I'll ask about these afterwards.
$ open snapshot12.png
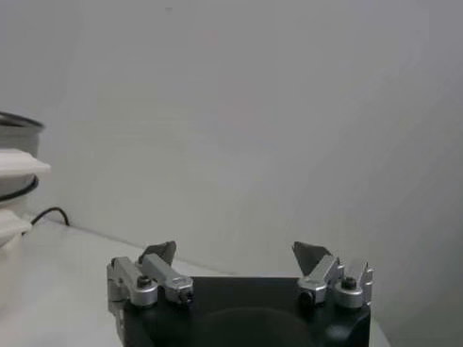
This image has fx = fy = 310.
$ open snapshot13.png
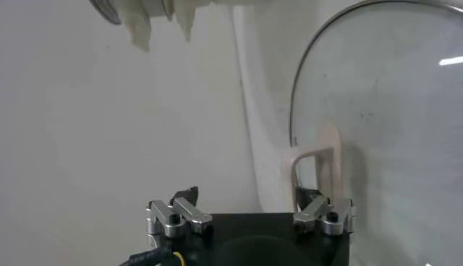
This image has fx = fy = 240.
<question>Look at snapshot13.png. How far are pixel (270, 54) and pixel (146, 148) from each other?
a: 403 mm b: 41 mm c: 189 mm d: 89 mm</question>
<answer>a</answer>
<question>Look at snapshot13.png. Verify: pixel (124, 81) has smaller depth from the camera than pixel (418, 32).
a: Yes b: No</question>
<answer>b</answer>
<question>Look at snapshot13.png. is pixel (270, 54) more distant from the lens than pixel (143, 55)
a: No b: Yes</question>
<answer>a</answer>
